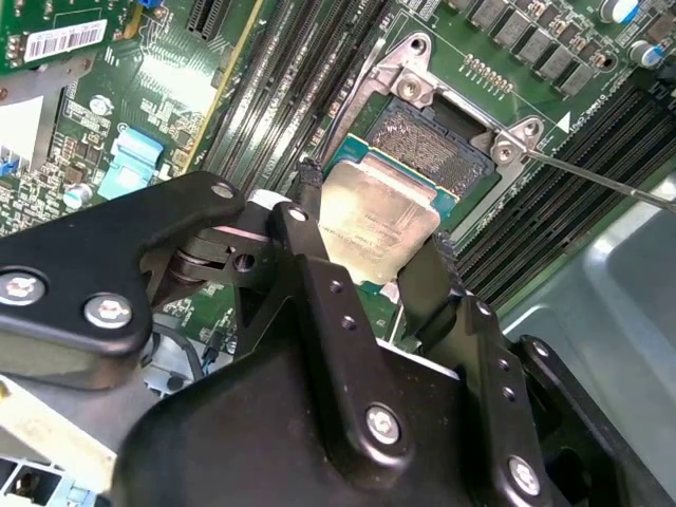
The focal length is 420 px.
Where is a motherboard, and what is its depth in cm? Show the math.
Pixel: (230, 89)
Endpoints: (36, 130), (584, 130)
Size in pixels = 584 − 36 = 548 px
Physical size ≈ 21.6 cm
Depth = focal length × physical size / size in pixels = 420 × 21.6 / 548 = 16.6 cm
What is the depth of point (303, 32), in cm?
14.5
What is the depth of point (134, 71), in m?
0.157
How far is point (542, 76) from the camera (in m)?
0.152
